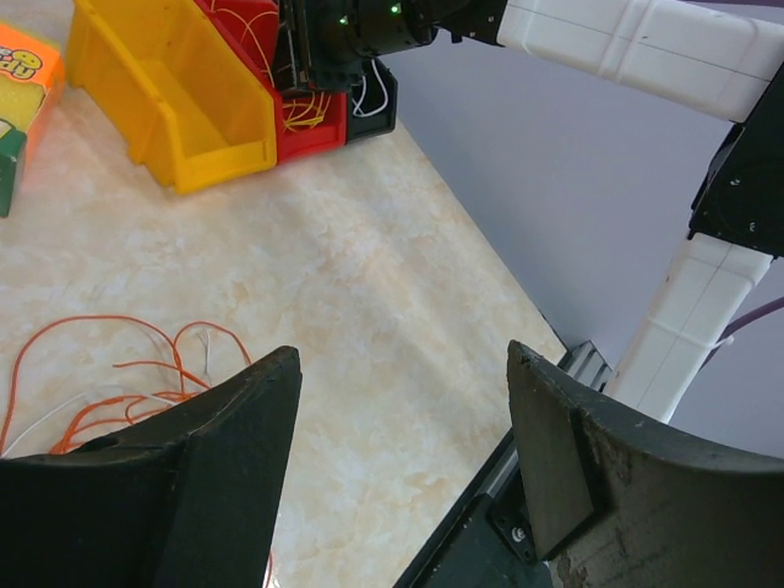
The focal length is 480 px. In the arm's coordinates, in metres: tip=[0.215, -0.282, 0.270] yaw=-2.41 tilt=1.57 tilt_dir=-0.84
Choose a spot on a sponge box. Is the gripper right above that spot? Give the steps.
Sponge box: at (31, 61)
Spot straight below the gripper: (172, 527)
Gap right in the picture ≈ -0.202 m
Gap up in the picture ≈ 0.259 m
Picture right, in the arm's axes = (cos(yaw), sin(yaw)) = (cos(-2.41), sin(-2.41)) = (-0.744, -0.668)
Picture up, in the arm's axes = (-sin(yaw), cos(yaw)) = (0.668, -0.744)
Move = gap right × picture right + gap up × picture up = -0.202 × (-0.744, -0.668) + 0.259 × (0.668, -0.744) = (0.323, -0.058) m
Goal = tip + move = (0.215, -0.282) + (0.323, -0.058) = (0.538, -0.340) m
Length of the move = √(0.323² + (-0.058)²) = 0.328 m
Lined up (within 0.02 m)? 0.328 ≥ 0.02, so no
